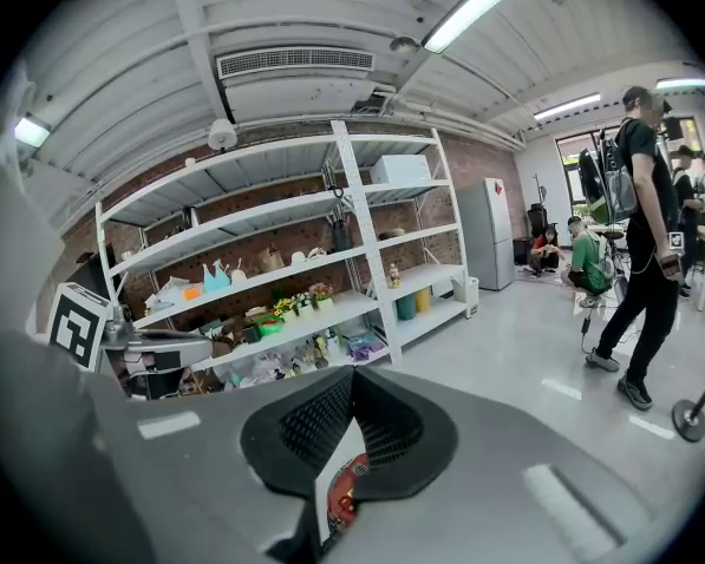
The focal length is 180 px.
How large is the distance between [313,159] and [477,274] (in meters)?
2.426

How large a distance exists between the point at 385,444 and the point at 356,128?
2.447 meters

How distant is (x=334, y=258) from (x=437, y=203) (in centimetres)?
181.6

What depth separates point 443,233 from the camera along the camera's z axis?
2207mm

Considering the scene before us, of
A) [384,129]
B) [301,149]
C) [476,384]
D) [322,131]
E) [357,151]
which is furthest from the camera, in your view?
[384,129]

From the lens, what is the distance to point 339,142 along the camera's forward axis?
1.037m

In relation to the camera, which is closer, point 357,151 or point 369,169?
point 357,151

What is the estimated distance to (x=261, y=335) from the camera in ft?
3.658

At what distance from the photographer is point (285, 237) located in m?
1.591

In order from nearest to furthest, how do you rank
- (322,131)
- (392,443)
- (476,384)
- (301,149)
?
(392,443) → (476,384) → (301,149) → (322,131)

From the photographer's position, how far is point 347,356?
136.0 cm

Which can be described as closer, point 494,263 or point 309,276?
point 309,276

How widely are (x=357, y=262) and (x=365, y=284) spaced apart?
24.7 centimetres

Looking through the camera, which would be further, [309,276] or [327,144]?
[309,276]

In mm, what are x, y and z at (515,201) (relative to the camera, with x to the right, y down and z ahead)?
(3574, -1825, 2910)

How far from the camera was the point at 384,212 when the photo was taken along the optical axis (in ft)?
6.102

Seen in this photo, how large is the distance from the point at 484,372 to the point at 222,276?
6.093ft

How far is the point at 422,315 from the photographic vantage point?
1.660 m

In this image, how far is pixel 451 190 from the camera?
137.6 cm

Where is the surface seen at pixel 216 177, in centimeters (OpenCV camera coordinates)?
(-98.0, -75.9, 101.2)

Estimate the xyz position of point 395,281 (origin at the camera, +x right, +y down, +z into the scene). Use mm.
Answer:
(336, -6, 1385)

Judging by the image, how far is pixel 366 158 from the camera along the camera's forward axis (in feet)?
4.869

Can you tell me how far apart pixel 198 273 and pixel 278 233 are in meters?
0.843
